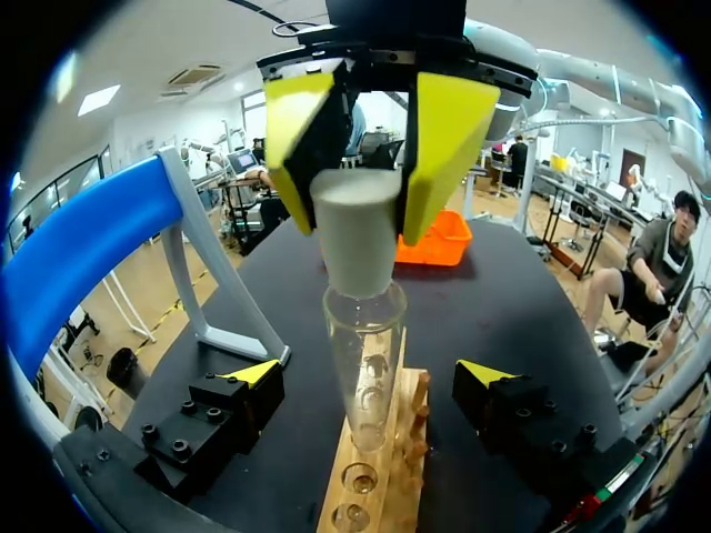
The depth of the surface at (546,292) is 360 millimeters.
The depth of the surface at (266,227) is 1975 millimeters.
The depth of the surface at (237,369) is 261 millimeters.
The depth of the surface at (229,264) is 204 millimeters.
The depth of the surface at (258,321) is 238 millimeters.
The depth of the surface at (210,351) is 280 millimeters.
